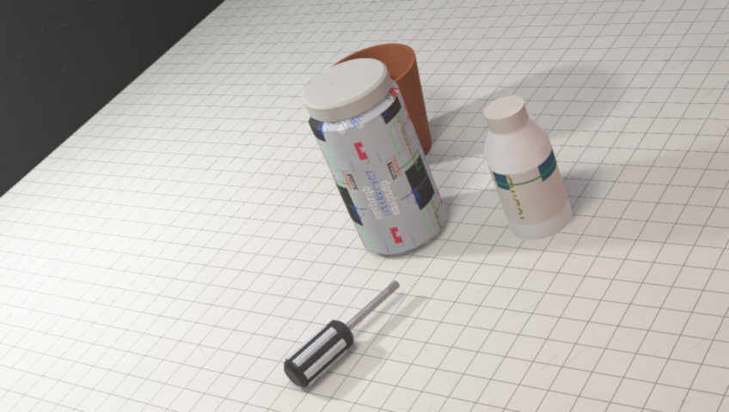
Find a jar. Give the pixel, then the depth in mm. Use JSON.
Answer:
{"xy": [375, 156], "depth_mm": 849}

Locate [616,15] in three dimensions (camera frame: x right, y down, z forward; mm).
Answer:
(243, -184, 1098)

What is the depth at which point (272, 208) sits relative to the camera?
1.033 metres

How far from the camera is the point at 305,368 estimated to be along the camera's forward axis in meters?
0.804

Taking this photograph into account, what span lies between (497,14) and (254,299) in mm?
446

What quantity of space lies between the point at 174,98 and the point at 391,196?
0.510 metres

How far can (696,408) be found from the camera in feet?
2.223

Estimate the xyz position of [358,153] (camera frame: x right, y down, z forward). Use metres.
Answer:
(-0.005, -0.039, 0.847)

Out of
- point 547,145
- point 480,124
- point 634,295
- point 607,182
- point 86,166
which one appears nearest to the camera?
point 634,295

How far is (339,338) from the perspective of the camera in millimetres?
818

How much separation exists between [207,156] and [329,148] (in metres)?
0.332

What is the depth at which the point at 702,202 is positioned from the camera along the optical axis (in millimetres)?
828

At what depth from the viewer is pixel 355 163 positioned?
0.853 m

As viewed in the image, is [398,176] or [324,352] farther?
[398,176]

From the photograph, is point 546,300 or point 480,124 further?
point 480,124

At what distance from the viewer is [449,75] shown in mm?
1118

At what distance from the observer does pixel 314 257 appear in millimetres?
945

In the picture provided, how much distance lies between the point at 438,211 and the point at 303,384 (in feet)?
0.610
